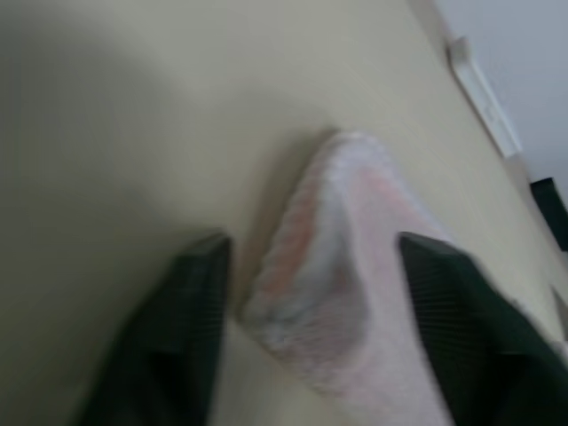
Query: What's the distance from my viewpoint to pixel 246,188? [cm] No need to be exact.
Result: 11 cm.
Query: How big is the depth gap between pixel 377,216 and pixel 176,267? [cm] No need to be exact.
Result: 8 cm.
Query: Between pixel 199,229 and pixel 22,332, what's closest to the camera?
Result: Pixel 22,332.
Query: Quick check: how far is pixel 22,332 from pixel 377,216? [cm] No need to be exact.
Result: 13 cm.
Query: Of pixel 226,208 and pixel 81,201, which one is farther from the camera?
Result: Pixel 226,208.
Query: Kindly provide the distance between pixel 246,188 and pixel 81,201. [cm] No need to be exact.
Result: 5 cm.
